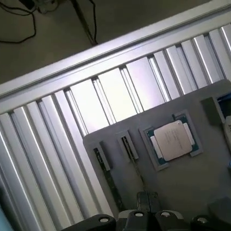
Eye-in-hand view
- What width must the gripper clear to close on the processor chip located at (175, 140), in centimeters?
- 3.8cm.
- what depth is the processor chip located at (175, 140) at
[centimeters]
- 26.3cm.
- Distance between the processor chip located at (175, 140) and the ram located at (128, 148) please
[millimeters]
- 58mm.
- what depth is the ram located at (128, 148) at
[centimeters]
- 25.2cm.
